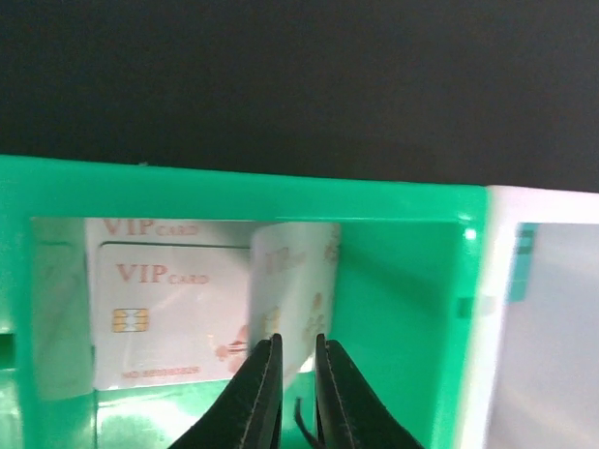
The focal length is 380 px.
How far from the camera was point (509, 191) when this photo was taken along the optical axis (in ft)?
0.354

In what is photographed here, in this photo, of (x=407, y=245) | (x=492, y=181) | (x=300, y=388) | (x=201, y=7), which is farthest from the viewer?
(x=492, y=181)

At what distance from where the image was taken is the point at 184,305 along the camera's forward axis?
5.45 inches

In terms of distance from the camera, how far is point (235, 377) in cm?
7.0

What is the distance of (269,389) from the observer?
6.7 cm

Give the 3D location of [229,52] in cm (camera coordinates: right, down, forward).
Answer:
(-2.8, -6.8, 15.0)

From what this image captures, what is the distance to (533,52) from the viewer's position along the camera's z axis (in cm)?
20.5

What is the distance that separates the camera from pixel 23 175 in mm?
66

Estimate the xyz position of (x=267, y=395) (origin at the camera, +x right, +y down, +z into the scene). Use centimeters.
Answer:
(-0.6, 3.0, 6.5)

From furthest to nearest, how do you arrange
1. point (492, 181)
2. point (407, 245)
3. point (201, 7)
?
point (492, 181) > point (201, 7) > point (407, 245)

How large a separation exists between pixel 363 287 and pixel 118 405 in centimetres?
11.0

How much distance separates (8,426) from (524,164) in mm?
244

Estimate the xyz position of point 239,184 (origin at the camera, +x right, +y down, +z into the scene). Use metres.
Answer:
(-0.013, -0.008, 0.080)

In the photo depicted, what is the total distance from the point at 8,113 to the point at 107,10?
50mm

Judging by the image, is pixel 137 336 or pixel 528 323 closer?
pixel 137 336

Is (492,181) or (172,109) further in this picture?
(492,181)

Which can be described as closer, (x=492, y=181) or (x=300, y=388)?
(x=300, y=388)

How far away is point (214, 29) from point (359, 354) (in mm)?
140

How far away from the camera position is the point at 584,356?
18.7cm

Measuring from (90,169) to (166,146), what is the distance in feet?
0.267

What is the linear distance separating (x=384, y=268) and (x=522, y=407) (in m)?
0.156

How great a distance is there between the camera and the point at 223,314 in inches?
5.67

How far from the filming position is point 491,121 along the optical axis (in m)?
0.201
